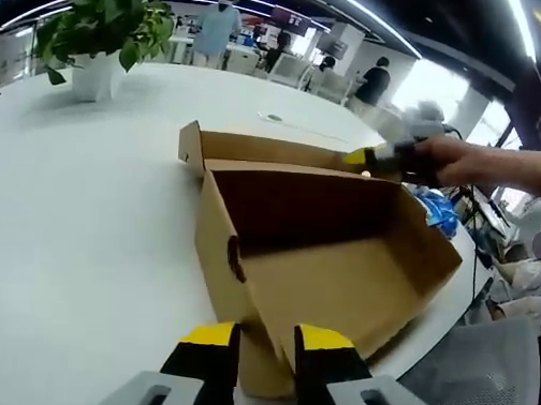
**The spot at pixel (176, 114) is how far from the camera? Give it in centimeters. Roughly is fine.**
42 centimeters

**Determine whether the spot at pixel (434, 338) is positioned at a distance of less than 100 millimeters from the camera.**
no

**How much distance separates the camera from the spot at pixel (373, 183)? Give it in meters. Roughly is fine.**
0.26 meters

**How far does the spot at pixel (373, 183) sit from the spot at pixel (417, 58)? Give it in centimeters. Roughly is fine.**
526 centimeters

